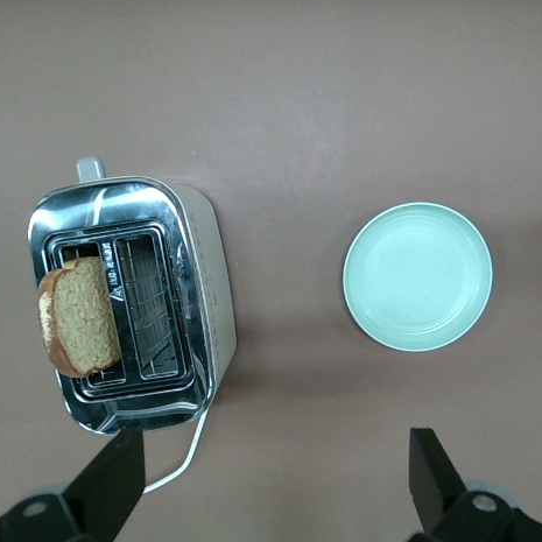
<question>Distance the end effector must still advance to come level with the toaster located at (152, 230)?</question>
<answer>Around 26.3cm.</answer>
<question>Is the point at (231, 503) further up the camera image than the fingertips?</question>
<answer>No.</answer>
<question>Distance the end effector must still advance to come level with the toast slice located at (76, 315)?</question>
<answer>Around 24.1cm.</answer>
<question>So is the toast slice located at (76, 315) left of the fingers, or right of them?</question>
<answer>Left.</answer>
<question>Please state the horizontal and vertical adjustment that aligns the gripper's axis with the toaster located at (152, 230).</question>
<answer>Left by 13.4cm, then up by 7.4cm.</answer>
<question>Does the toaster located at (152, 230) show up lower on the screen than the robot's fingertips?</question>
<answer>No.</answer>
